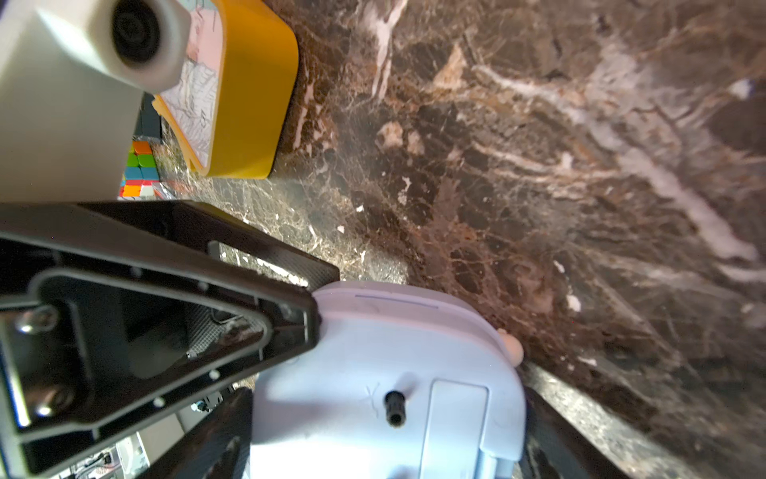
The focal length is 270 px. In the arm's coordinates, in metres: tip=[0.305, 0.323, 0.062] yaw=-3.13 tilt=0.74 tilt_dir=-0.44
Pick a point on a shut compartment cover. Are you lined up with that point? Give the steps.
Shut compartment cover: pixel (456, 419)
Spot straight below the gripper: (381, 399)
Offset right in the image ~ 0.027 m
Offset up in the image ~ 0.007 m, after correcting for the viewing angle (in raw pixels, the point is below the landing spot)
Image right, in the arm's axes = (cos(yaw), sin(yaw)) = (cos(-3.13), sin(-3.13)) = (-1.000, -0.012)
Image up, in the arm's axes = (-sin(yaw), cos(yaw)) = (0.012, -1.000)
Move = offset right * image right + offset up * image up = 0.027 * (-1.000, -0.012) + 0.007 * (0.012, -1.000) = (-0.027, -0.007) m
Target = tip + move = (0.305, 0.323) + (-0.027, -0.007) = (0.278, 0.316) m
Length of the move = sqrt((-0.027)**2 + (-0.007)**2) = 0.028 m
Lined up (within 0.02 m)? 0.028 >= 0.02, so no
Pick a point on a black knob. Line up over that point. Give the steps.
Black knob: pixel (394, 408)
Spot straight below the gripper: (381, 399)
Offset right in the image ~ 0.015 m
Offset up in the image ~ 0.012 m, after correcting for the viewing angle (in raw pixels, the point is below the landing spot)
Image right, in the arm's axes = (cos(yaw), sin(yaw)) = (cos(-3.13), sin(-3.13)) = (-1.000, -0.012)
Image up, in the arm's axes = (-sin(yaw), cos(yaw)) = (0.012, -1.000)
Move = offset right * image right + offset up * image up = 0.015 * (-1.000, -0.012) + 0.012 * (0.012, -1.000) = (-0.015, -0.012) m
Target = tip + move = (0.305, 0.323) + (-0.015, -0.012) = (0.290, 0.311) m
Length of the move = sqrt((-0.015)**2 + (-0.012)**2) = 0.019 m
Already lined up (within 0.02 m)? 0.019 < 0.02, so yes
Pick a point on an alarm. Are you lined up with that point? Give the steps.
Alarm: pixel (364, 356)
Spot straight below the gripper: (381, 399)
Offset right in the image ~ 0.004 m
Offset up in the image ~ 0.023 m
Image right, in the arm's axes = (cos(yaw), sin(yaw)) = (cos(-3.13), sin(-3.13)) = (-1.000, -0.012)
Image up, in the arm's axes = (-sin(yaw), cos(yaw)) = (0.012, -1.000)
Move = offset right * image right + offset up * image up = 0.004 * (-1.000, -0.012) + 0.023 * (0.012, -1.000) = (-0.004, -0.023) m
Target = tip + move = (0.305, 0.323) + (-0.004, -0.023) = (0.301, 0.300) m
Length of the move = sqrt((-0.004)**2 + (-0.023)**2) = 0.023 m
Lined up (within 0.02 m)? 0.023 >= 0.02, so no
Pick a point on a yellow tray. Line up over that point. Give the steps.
Yellow tray: pixel (253, 82)
Spot straight below the gripper: (381, 399)
Offset right in the image ~ -0.106 m
Offset up in the image ~ 0.125 m
Image right, in the arm's axes = (cos(yaw), sin(yaw)) = (cos(-3.13), sin(-3.13)) = (-1.000, -0.012)
Image up, in the arm's axes = (-sin(yaw), cos(yaw)) = (0.012, -1.000)
Move = offset right * image right + offset up * image up = -0.106 * (-1.000, -0.012) + 0.125 * (0.012, -1.000) = (0.107, -0.124) m
Target = tip + move = (0.305, 0.323) + (0.107, -0.124) = (0.412, 0.199) m
Length of the move = sqrt(0.107**2 + (-0.124)**2) = 0.164 m
Already lined up (within 0.02 m)? 0.164 >= 0.02, so no
